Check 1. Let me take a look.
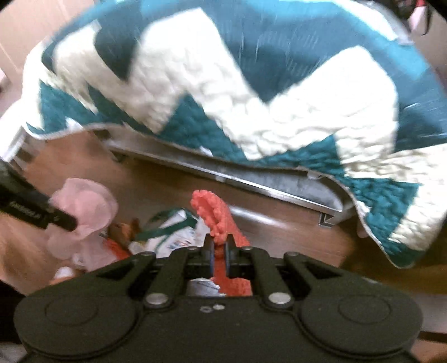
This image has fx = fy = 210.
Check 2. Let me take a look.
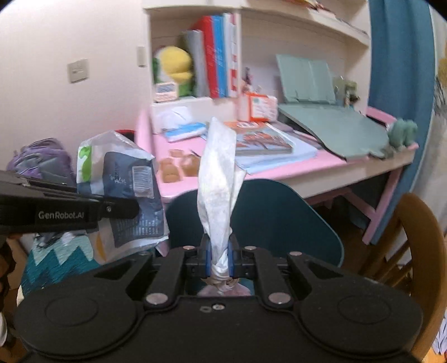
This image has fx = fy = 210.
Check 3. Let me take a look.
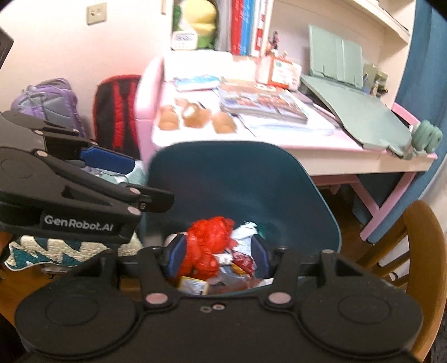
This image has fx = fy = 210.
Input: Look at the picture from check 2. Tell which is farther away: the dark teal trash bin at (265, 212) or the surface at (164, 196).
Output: The dark teal trash bin at (265, 212)
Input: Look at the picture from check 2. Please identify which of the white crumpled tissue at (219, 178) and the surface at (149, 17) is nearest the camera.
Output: The white crumpled tissue at (219, 178)
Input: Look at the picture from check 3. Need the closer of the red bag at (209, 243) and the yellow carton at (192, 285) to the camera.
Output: The yellow carton
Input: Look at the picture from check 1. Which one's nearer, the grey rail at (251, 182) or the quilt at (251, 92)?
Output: The quilt
